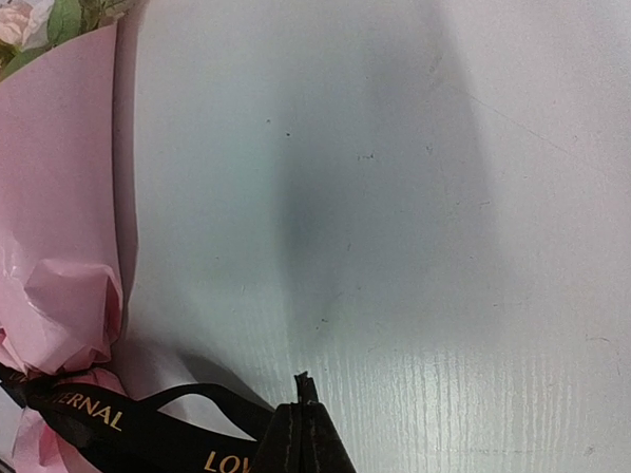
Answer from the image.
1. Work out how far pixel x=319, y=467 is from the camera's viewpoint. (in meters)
roughly 0.063 meters
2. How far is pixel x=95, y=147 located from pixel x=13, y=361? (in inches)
roughly 5.8 inches
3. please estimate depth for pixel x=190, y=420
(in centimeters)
roughly 19.8 centimeters
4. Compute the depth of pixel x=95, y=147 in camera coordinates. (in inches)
roughly 7.0 inches
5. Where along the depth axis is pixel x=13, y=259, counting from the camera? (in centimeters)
roughly 13.7 centimeters
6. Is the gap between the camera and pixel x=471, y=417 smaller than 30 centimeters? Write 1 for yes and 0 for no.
1
